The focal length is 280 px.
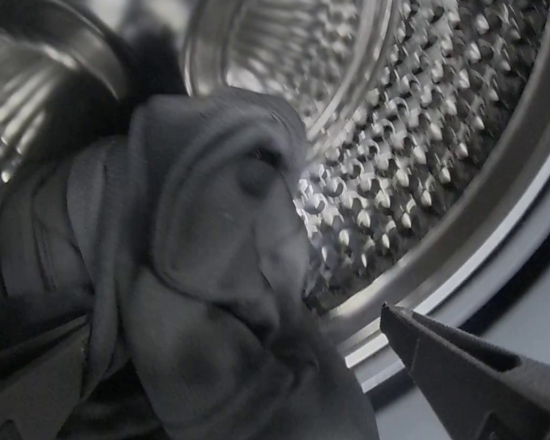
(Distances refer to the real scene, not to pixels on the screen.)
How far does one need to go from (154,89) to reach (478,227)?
229 mm

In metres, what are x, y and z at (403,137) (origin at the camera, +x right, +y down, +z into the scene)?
(0.134, -0.080, 0.266)

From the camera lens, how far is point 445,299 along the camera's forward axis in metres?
0.130

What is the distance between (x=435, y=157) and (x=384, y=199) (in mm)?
64

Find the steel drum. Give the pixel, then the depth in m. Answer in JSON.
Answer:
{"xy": [417, 30], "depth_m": 0.231}

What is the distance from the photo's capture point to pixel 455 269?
0.420ft

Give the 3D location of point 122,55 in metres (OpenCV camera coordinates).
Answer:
(-0.109, -0.116, 0.158)

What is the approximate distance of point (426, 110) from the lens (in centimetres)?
24.3

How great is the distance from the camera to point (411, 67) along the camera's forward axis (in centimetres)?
25.0

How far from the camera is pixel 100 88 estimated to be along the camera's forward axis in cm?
16.9

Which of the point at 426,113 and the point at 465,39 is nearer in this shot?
the point at 465,39

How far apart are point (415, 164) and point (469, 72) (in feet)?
0.324

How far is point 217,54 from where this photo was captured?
0.620ft

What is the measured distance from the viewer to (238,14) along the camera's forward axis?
17.6 cm

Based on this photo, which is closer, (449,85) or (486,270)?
(486,270)

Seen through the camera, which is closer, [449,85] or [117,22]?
[117,22]

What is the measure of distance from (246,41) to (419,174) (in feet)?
0.655

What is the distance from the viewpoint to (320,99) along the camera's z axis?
1.063 feet
